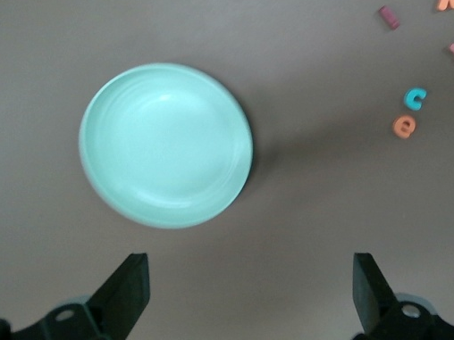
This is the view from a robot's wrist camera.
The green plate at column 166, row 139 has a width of 197 millimetres.
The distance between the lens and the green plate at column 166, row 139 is 415 millimetres.
